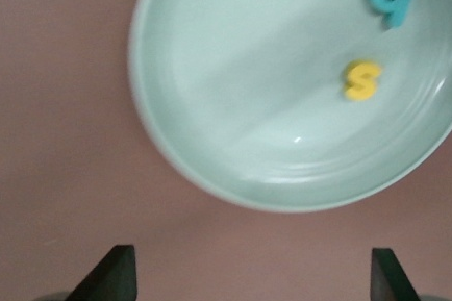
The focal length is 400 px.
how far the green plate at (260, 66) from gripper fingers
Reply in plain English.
0.115 m in a straight line.
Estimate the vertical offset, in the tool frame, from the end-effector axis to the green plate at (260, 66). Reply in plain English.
Move the gripper 0.076 m up.
